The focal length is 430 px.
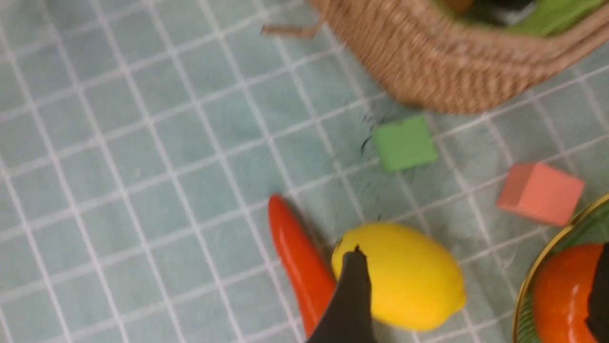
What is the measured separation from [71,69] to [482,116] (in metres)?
0.325

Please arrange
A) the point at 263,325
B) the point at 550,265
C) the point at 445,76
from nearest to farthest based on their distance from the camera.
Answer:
the point at 445,76 < the point at 550,265 < the point at 263,325

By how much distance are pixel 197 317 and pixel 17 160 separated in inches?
7.38

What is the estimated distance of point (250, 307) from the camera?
322mm

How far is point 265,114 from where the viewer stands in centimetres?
33.7

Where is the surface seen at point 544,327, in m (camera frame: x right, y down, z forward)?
(0.144, 0.093, 0.271)

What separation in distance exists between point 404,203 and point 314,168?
0.073 m

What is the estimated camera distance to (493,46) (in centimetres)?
21.8

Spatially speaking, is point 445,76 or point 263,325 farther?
point 263,325

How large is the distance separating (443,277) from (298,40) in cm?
20.9

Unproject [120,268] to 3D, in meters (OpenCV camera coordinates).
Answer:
(-0.146, 0.068, 0.327)

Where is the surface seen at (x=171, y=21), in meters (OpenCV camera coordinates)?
(-0.114, -0.128, 0.350)

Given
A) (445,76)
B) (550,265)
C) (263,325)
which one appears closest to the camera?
(445,76)

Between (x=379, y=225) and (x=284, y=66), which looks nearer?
(x=379, y=225)

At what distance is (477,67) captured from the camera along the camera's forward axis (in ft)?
0.740

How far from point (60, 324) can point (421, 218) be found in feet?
0.925

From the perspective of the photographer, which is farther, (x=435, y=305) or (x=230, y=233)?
(x=230, y=233)

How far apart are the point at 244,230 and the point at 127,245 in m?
0.090

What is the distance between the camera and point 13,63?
1.142ft

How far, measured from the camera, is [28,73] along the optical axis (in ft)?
1.137

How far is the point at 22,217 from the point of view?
334 millimetres

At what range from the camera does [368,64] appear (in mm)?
318

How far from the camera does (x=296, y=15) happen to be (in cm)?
34.7
